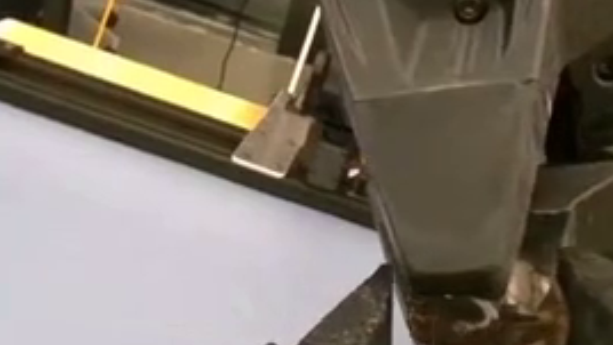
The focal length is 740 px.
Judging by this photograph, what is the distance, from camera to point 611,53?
0.528ft

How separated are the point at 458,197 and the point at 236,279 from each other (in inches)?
18.47

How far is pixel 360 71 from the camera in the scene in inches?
4.78

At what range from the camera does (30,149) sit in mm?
634

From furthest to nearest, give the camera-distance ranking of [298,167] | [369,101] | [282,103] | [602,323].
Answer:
1. [282,103]
2. [298,167]
3. [369,101]
4. [602,323]

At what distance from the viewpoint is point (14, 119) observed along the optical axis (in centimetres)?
66.6

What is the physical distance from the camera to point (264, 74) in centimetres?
304.5

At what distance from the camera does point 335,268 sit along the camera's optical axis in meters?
0.601

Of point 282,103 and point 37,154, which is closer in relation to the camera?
point 37,154

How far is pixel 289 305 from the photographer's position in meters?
0.550

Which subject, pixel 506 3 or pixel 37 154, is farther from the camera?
pixel 37 154

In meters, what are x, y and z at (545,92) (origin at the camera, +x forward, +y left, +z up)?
(0.113, -0.038, 0.013)

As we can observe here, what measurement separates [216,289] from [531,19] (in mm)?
451

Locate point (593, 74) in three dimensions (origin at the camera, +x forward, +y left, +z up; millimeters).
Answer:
(163, -66, 22)

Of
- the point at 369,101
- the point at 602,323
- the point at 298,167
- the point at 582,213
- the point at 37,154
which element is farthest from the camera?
the point at 298,167

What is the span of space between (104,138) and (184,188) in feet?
0.311

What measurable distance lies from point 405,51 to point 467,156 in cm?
2.6

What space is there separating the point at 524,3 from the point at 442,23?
0.014m

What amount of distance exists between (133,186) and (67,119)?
0.361 feet

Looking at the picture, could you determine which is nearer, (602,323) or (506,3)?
(602,323)

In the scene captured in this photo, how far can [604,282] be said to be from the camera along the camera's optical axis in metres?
0.089

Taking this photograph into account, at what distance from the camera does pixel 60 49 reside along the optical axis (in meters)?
0.803

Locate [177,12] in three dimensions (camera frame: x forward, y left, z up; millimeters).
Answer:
(3396, 571, 723)
